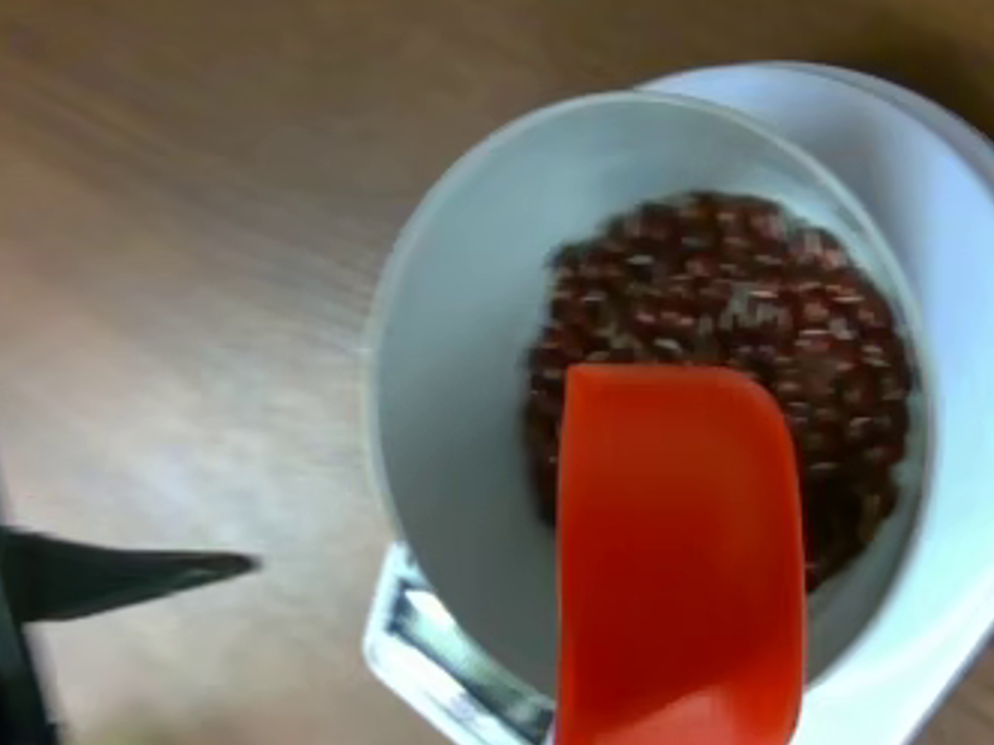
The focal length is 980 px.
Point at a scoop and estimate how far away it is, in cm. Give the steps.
Position in the image: (683, 548)
Edge pixels: (558, 598), (802, 605)
Size in the image = √((802 - 558)² + (605 - 598)²) = 244 px
Real size ≈ 2.3 cm
Depth = focal length · real size / size in the image = 980 · 2.3 / 244 = 9.2 cm
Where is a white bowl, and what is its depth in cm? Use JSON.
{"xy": [617, 148], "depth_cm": 19.2}
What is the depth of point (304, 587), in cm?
36.0
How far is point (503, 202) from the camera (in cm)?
20.3
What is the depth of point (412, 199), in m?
0.30
